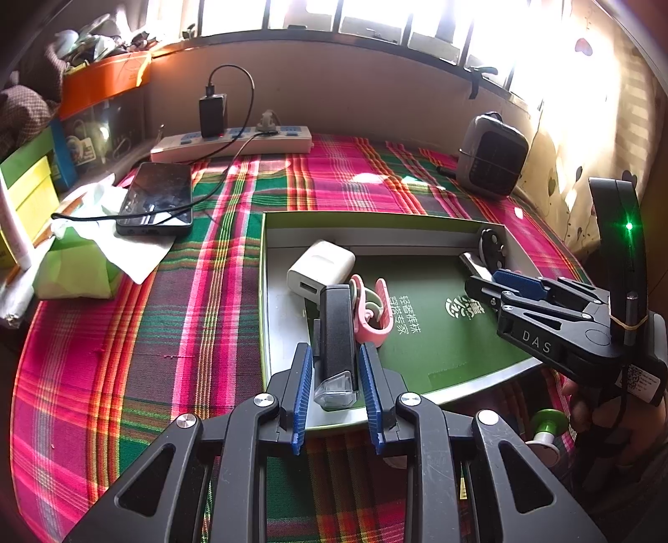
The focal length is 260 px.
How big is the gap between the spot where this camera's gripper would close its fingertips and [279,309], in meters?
0.052

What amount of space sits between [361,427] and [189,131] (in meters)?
0.594

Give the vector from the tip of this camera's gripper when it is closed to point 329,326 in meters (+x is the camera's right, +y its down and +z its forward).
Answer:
(-0.002, -0.013, 0.001)

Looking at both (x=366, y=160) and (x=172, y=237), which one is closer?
(x=172, y=237)

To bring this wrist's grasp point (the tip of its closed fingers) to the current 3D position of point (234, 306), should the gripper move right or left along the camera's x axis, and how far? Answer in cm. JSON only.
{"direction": "left", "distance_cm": 6.6}

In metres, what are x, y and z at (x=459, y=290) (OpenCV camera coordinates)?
(0.108, 0.005, 0.201)

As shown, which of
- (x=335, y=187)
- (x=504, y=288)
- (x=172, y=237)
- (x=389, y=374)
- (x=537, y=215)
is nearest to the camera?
(x=389, y=374)

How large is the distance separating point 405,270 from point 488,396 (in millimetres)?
119

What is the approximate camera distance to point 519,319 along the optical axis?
11.5 centimetres

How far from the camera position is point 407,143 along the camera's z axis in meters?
0.489

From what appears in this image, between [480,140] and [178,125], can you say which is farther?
[178,125]

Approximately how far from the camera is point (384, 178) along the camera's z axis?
32.7cm

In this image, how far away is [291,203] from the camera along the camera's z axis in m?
0.249

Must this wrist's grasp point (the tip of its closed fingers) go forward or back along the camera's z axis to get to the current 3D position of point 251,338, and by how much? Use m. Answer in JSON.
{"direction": "forward", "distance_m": 0.020}

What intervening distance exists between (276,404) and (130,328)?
13.8cm

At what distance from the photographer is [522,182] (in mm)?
509

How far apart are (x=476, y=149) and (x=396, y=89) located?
0.232 meters

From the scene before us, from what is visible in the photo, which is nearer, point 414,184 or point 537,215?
point 414,184

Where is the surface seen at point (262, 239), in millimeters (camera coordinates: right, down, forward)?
(-46, -29, 162)

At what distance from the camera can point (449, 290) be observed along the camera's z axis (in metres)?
0.199

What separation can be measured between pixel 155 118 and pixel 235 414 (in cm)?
61.6

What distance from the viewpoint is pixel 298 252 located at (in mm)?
199

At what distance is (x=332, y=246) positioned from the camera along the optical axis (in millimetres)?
180

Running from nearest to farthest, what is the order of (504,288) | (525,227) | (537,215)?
(504,288) < (525,227) < (537,215)

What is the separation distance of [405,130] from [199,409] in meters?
0.581

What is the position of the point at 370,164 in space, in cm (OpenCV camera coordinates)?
(5.6, -17.8, 35.3)

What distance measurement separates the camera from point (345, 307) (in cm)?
14.0
